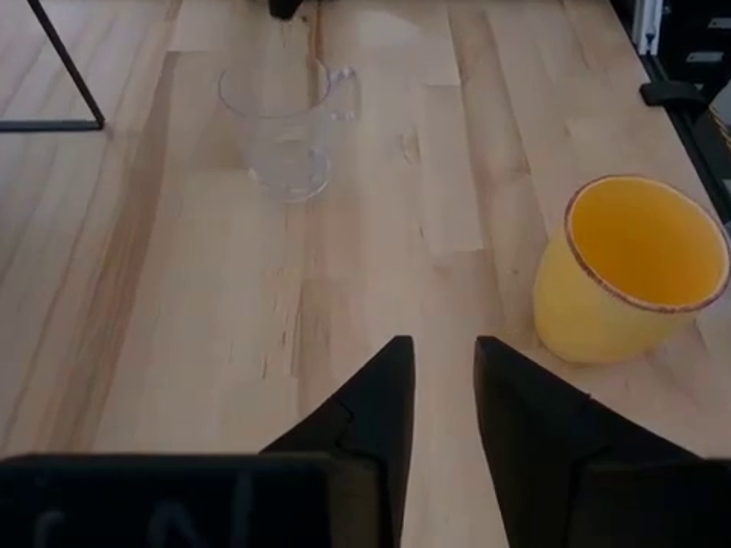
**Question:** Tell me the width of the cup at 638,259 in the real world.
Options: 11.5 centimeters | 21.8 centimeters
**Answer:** 11.5 centimeters

